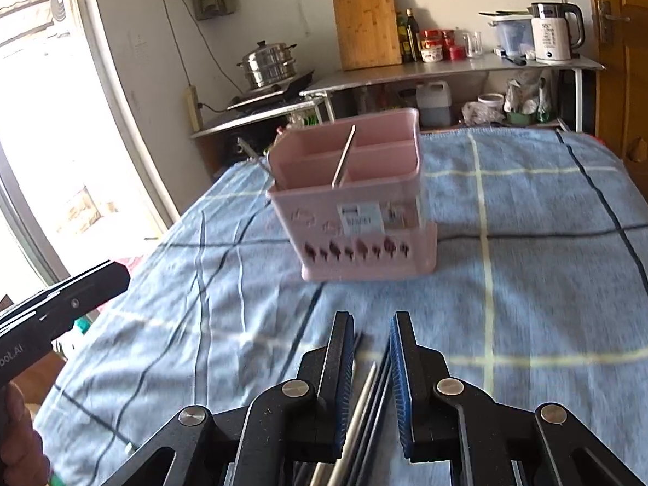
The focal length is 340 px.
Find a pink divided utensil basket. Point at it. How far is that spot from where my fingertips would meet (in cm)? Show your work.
Where the fingertips would meet: at (371, 331), depth ≈ 12.9 cm
Pink divided utensil basket: at (366, 227), depth ≈ 31.3 cm
Ahead = object depth - fingertip depth = 31.3 - 12.9 = 18.4 cm
Right of the fingertips ≈ -0.3 cm
Down from the fingertips ≈ -4.6 cm
Total distance = sqrt(ahead^2 + right^2 + down^2) = sqrt(18.4^2 + (-0.3)^2 + (-4.6)^2) = 19.0 cm
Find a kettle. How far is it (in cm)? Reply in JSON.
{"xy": [551, 35], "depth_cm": 90.5}
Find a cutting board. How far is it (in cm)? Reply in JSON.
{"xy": [366, 27], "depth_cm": 139.9}
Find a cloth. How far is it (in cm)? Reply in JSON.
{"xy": [557, 291], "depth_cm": 26.5}
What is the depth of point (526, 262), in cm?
30.6
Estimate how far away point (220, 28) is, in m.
1.536
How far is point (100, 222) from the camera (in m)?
3.007
